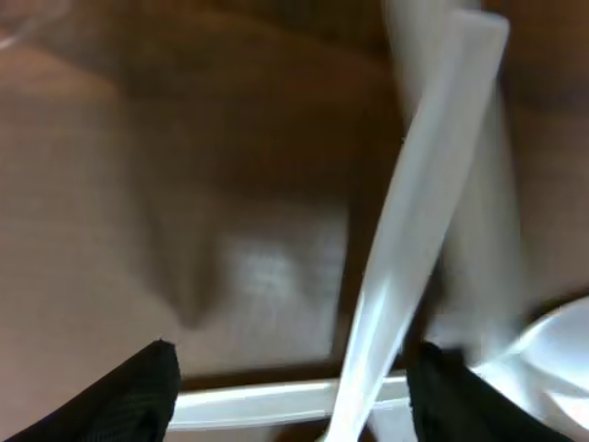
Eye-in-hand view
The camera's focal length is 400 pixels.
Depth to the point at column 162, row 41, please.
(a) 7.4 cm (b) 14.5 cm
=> a
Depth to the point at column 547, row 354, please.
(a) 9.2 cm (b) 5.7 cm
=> a
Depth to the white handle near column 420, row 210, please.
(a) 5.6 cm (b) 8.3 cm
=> b
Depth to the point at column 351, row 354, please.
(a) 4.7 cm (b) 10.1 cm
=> b
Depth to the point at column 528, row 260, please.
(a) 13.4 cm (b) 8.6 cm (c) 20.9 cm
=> b
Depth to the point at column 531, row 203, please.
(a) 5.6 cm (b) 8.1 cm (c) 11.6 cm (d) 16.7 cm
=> b
